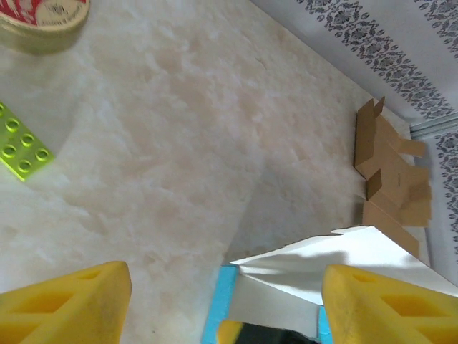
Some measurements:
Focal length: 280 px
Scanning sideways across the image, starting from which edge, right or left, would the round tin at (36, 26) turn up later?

right

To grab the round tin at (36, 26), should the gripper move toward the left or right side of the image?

left

